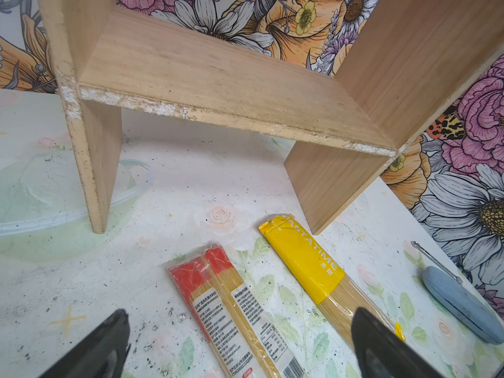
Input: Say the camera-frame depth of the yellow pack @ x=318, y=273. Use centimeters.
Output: 37.6
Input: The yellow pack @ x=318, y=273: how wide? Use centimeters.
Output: 7.0
